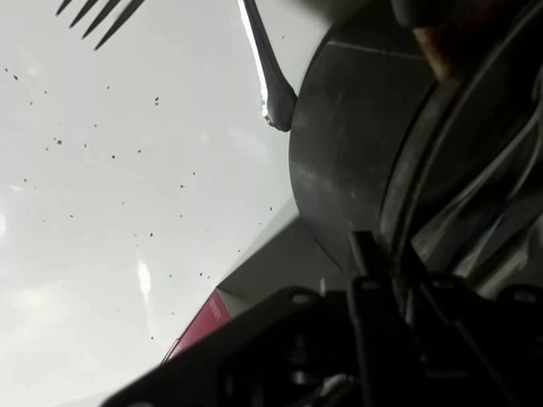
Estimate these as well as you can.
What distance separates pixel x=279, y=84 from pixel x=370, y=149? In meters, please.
0.095
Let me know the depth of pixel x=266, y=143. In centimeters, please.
27.7
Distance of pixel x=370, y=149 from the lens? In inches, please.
7.4
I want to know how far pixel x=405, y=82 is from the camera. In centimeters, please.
17.9
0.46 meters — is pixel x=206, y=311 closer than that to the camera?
yes
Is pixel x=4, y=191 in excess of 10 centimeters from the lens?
yes
